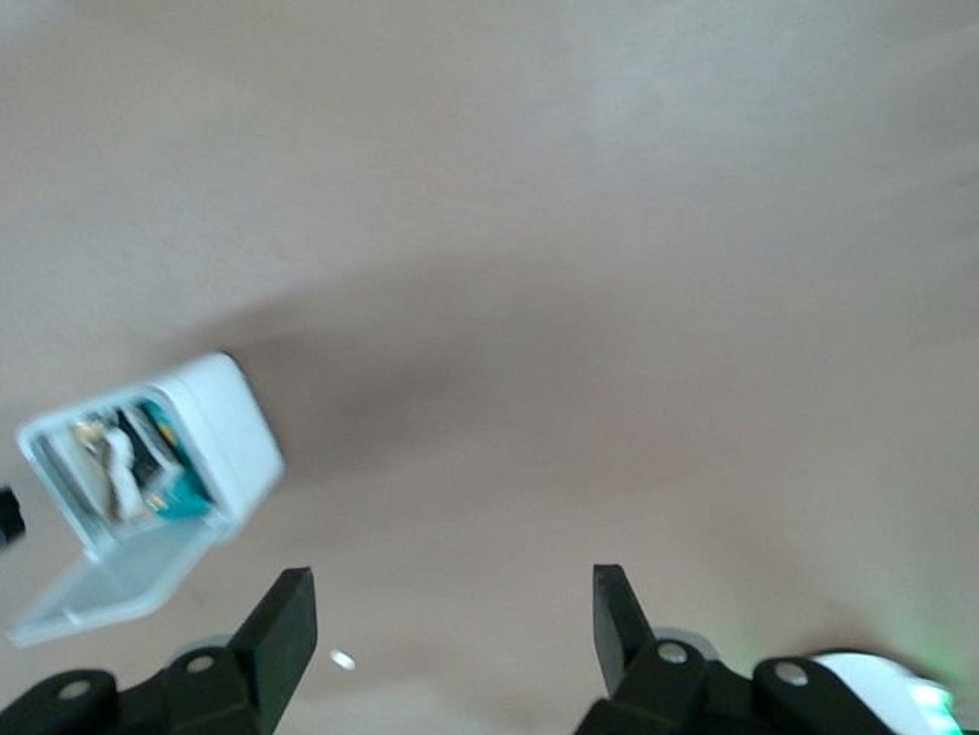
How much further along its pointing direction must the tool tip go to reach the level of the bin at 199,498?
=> Around 0.343 meters
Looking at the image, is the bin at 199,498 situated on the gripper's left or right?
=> Left
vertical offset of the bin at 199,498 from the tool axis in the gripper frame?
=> Down by 0.092 meters
